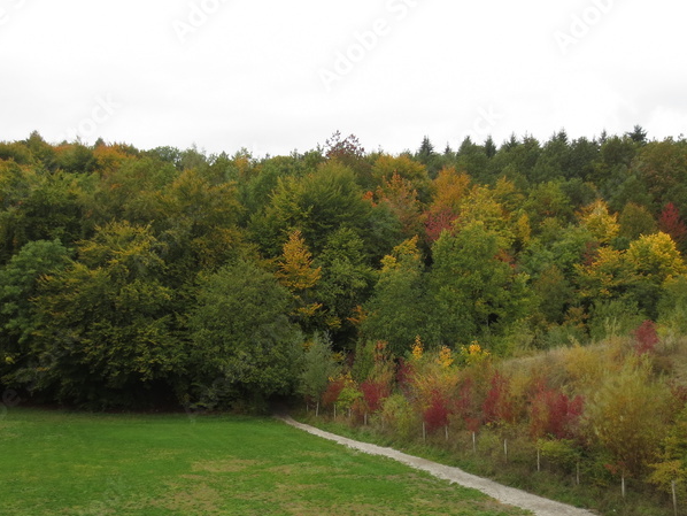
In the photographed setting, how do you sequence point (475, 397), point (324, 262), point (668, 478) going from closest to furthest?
1. point (668, 478)
2. point (475, 397)
3. point (324, 262)

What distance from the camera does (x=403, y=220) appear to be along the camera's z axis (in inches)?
2295

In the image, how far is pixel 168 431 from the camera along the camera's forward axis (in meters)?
34.3

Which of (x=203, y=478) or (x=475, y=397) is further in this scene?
(x=475, y=397)

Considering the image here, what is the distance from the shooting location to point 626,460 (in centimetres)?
2047

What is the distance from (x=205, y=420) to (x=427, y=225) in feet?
90.9

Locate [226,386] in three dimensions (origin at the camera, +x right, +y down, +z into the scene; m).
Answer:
(-7.54, 8.27, 41.77)

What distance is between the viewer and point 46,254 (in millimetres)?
41128

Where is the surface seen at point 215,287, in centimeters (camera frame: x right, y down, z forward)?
(-842, 195, 4243)

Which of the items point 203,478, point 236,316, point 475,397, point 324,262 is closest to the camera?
point 203,478

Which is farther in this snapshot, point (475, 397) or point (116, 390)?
point (116, 390)

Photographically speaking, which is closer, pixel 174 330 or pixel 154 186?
pixel 174 330

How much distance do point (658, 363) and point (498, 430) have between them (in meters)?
6.80

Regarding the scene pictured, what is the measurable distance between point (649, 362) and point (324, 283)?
1139 inches

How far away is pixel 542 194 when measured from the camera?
7235 cm

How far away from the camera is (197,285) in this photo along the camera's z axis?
44246 millimetres

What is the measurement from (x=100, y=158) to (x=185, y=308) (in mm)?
34271

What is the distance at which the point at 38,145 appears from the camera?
254 ft

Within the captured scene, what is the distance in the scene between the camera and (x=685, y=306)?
4723cm

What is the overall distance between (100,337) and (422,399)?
20367mm

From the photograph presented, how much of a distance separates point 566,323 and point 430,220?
14685 mm

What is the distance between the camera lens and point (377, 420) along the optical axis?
3402cm

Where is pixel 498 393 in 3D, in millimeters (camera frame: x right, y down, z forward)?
(6138, 5421, 26646)
